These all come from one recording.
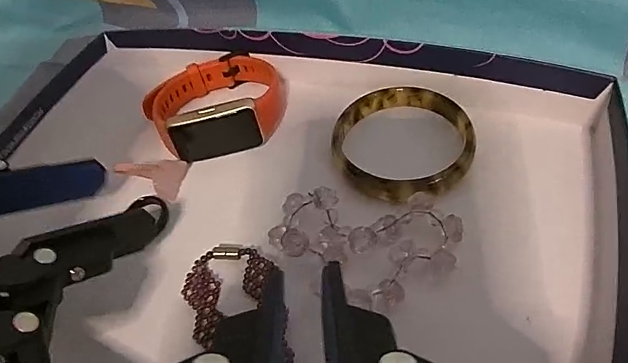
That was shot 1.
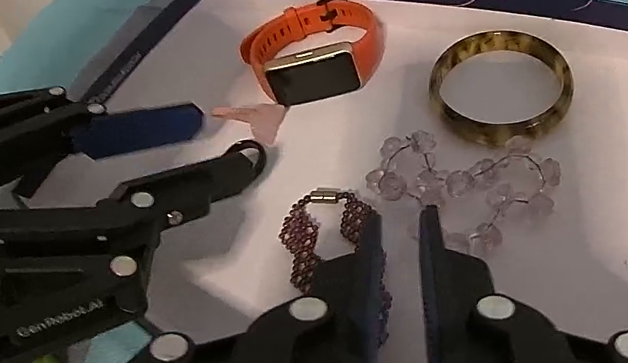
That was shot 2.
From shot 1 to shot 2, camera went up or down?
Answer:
Down.
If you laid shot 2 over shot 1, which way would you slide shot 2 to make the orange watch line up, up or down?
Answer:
Down.
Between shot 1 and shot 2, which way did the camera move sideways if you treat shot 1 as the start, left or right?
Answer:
Left.
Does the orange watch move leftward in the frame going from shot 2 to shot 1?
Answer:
Yes.
